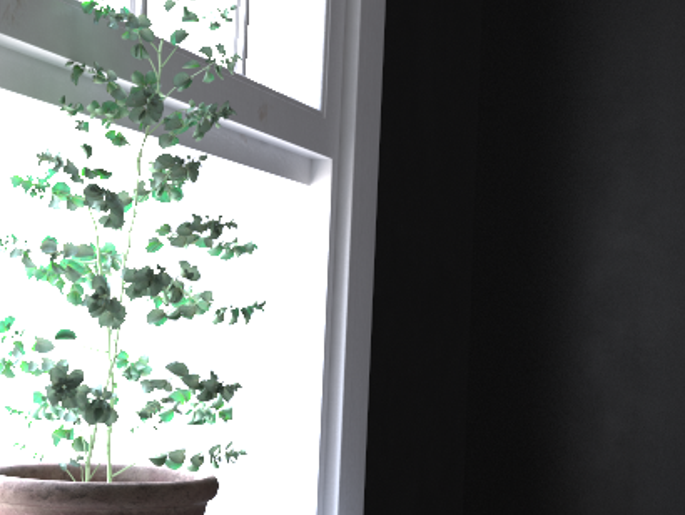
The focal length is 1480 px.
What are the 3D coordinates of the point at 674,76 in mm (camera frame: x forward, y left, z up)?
(4803, -1089, 596)

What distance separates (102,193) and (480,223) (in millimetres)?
2941

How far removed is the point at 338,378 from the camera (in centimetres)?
347

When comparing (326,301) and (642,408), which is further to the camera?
(642,408)

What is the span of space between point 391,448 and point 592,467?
896mm

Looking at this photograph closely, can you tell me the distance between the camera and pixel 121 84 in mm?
2559

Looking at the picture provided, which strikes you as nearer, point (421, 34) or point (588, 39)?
point (421, 34)

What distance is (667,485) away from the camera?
472cm

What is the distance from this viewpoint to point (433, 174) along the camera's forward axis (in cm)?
456

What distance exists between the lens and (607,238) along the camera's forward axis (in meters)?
4.84

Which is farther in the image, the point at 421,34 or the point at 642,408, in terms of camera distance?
the point at 642,408

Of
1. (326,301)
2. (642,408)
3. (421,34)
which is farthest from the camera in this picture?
(642,408)

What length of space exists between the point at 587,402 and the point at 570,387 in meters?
0.07

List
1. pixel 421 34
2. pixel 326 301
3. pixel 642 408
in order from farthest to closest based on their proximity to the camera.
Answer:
pixel 642 408 → pixel 421 34 → pixel 326 301

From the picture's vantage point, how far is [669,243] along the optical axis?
4770 millimetres

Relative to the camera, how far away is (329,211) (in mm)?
3437

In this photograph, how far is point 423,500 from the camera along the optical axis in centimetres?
453

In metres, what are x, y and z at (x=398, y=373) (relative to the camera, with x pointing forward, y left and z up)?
(4.28, -0.16, -0.34)

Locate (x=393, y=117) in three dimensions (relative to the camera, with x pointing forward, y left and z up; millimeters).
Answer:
(4190, -145, 395)

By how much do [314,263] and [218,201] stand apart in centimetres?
34

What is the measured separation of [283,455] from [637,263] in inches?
71.3

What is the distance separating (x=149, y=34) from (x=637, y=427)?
9.54 feet

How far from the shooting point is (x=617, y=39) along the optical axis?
4.88 meters
